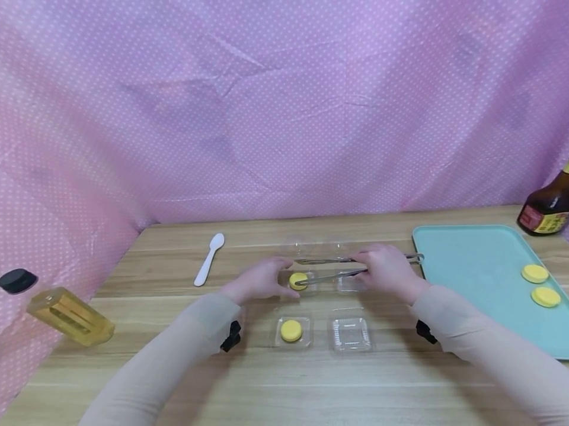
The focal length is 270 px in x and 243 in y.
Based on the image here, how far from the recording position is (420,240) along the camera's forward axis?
57.8cm

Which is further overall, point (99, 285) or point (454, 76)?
point (99, 285)

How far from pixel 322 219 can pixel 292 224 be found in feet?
0.267

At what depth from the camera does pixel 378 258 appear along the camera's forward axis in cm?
41.9

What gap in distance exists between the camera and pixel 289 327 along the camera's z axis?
0.464 metres

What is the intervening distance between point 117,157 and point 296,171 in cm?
39.2

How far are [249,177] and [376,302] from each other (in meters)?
0.414

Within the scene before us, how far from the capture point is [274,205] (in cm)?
69.4

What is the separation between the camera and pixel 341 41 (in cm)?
46.8

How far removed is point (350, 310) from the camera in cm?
48.5

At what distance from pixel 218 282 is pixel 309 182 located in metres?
0.311

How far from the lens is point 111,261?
0.673 m

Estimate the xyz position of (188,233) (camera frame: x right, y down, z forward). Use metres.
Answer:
(-0.246, 0.059, 0.738)

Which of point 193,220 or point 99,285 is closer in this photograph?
point 99,285

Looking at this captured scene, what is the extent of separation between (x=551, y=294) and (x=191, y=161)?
76.3 cm

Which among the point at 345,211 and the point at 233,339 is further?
the point at 345,211

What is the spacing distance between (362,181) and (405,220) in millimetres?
171

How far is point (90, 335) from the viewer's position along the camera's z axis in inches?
20.29

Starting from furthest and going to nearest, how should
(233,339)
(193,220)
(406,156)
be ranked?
(193,220), (406,156), (233,339)

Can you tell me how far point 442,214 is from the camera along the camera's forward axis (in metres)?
0.669

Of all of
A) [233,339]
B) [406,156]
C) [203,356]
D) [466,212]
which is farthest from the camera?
[466,212]

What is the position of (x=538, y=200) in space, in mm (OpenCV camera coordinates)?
(513, -28, 512)

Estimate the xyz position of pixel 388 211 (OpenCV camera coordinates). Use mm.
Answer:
(277, -3, 705)
